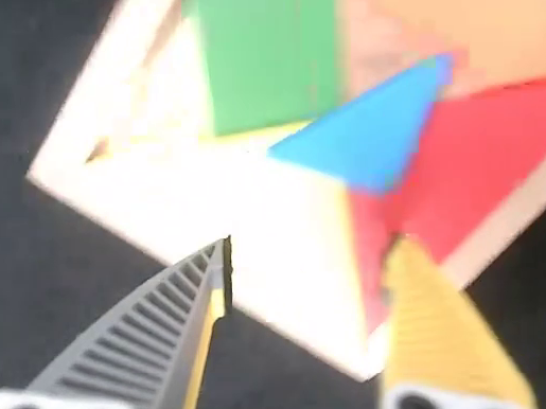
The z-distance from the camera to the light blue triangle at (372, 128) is 0.124 m.
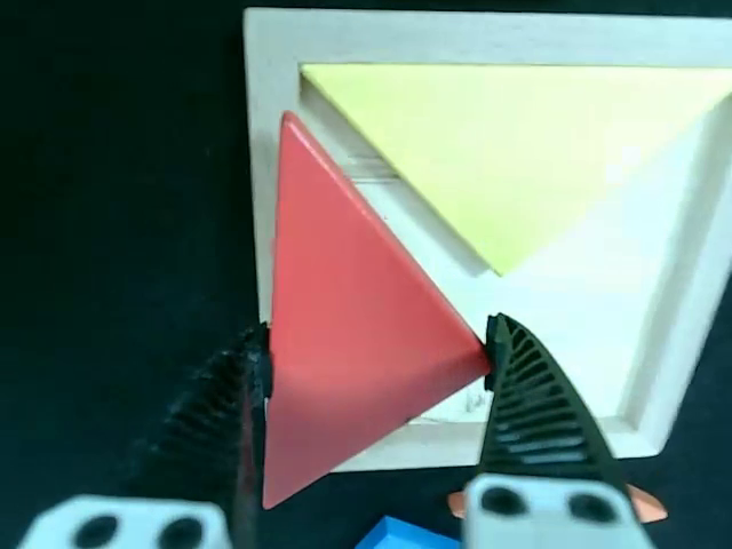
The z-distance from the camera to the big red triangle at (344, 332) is 0.117 m.
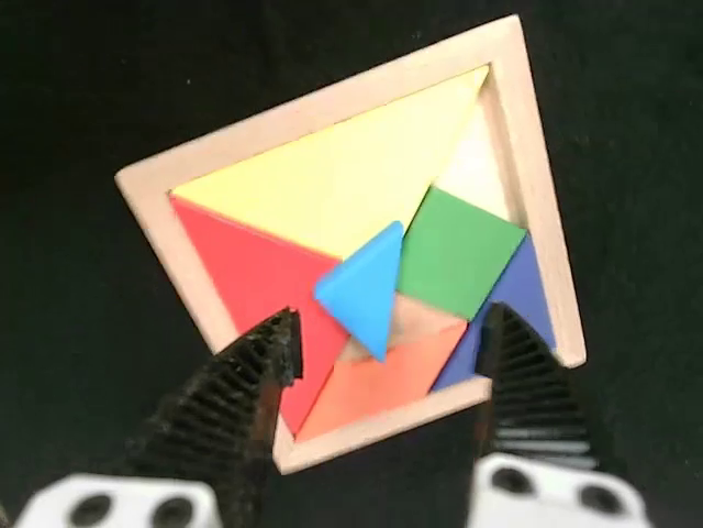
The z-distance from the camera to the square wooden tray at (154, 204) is 0.149 m.
